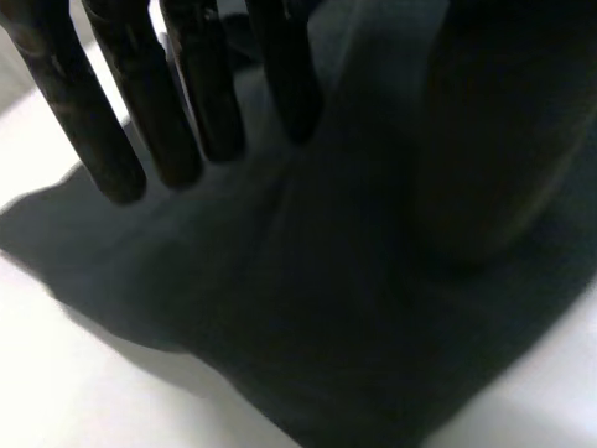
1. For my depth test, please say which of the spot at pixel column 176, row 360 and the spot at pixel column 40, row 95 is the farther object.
the spot at pixel column 40, row 95
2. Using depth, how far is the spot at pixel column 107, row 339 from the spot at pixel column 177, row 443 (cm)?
6.1 cm
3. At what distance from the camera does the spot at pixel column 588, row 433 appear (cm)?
13.2 cm
